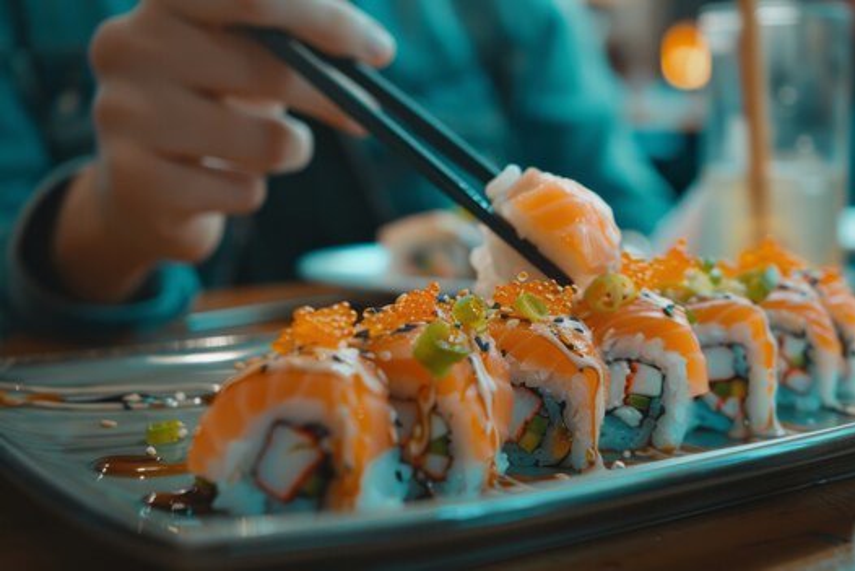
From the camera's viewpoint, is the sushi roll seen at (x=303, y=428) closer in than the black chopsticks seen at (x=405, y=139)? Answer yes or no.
yes
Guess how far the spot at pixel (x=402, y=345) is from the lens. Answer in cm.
46.3 centimeters
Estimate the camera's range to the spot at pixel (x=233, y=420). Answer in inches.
17.5 inches
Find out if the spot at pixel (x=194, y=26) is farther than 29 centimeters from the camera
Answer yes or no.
yes
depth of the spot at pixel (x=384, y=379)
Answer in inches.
18.0 inches
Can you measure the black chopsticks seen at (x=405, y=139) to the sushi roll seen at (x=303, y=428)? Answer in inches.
5.6 inches
